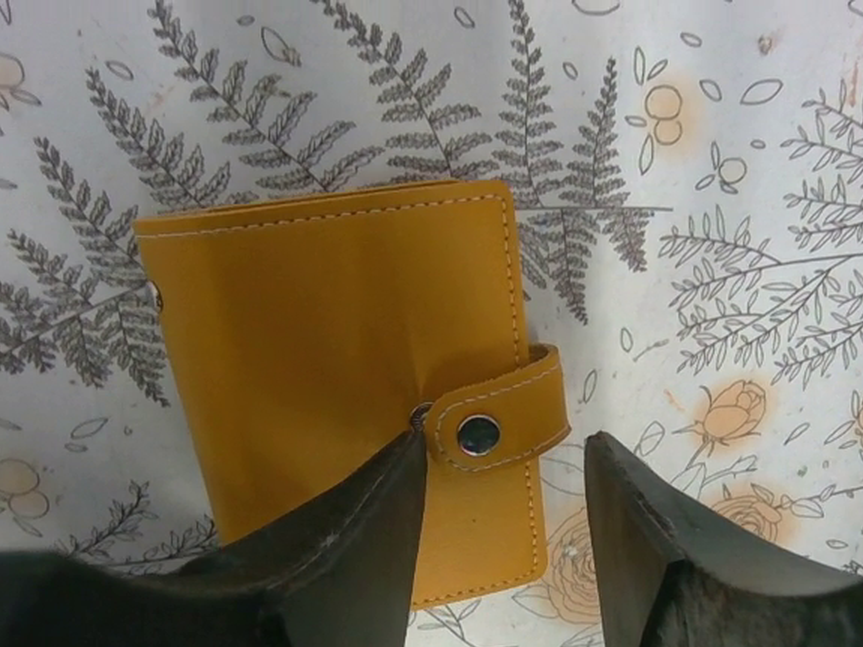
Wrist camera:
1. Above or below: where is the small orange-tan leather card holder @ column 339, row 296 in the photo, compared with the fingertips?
above
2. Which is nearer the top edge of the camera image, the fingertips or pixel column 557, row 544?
the fingertips
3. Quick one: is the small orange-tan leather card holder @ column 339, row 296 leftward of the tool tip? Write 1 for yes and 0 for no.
1
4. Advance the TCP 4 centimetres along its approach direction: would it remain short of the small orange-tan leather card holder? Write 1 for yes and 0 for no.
0
